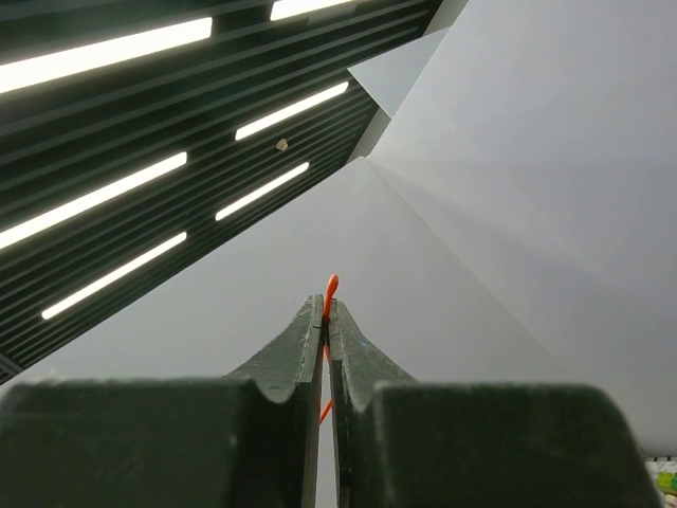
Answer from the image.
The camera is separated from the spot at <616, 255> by 77.1 cm.
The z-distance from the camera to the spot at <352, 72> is 125.4 cm.
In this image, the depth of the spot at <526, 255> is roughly 90.1 cm.
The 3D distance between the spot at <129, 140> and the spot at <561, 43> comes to 203.3 cm.
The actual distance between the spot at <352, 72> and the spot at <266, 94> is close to 167.8 cm.
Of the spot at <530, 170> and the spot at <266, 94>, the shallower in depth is the spot at <530, 170>.
